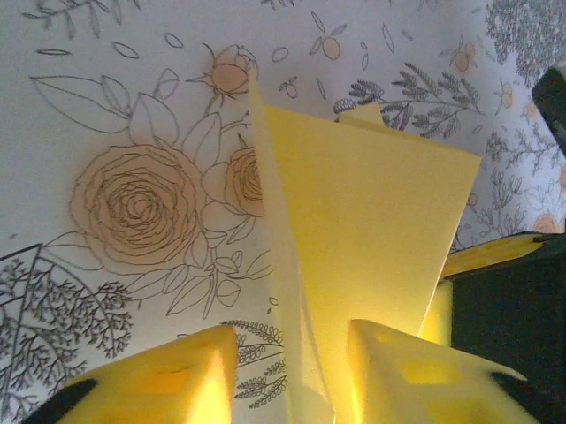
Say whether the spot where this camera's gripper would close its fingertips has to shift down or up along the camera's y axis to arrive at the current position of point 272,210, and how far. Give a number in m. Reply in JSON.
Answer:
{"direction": "up", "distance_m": 0.035}

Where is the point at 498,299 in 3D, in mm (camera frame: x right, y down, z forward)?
(68, 28, 109)

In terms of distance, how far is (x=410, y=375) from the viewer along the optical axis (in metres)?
0.072

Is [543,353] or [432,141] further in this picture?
[432,141]

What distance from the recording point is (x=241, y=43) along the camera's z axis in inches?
4.86

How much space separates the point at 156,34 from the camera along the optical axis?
109mm

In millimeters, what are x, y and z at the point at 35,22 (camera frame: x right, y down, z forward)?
(-69, -52, 94)

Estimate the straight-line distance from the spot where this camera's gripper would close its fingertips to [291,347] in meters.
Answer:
0.044

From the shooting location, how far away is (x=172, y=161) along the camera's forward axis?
0.370 feet

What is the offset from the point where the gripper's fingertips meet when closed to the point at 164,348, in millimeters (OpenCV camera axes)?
(-29, -4, -17)

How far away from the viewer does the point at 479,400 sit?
5.6 centimetres

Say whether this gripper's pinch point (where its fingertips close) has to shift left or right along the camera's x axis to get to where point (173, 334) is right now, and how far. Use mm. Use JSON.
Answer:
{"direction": "left", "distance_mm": 39}

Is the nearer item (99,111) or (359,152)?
(99,111)

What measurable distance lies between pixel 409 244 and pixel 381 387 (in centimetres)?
8.3

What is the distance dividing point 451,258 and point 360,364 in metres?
0.093

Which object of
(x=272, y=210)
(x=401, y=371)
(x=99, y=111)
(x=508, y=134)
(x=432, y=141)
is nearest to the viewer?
(x=401, y=371)

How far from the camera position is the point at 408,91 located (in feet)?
0.546

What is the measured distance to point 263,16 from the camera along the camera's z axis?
128 millimetres

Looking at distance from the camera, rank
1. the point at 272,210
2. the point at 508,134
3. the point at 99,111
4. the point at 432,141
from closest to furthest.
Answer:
the point at 99,111 < the point at 272,210 < the point at 432,141 < the point at 508,134

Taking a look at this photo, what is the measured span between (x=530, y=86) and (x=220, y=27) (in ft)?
0.694

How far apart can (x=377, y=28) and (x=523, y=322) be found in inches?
5.21

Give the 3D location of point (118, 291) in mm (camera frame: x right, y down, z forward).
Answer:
(-52, 25, 106)

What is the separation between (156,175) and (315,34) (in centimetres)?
8.6

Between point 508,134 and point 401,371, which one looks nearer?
point 401,371

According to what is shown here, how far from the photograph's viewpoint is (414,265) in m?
0.134

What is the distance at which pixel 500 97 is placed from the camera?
0.679 feet

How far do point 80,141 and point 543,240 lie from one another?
158 mm
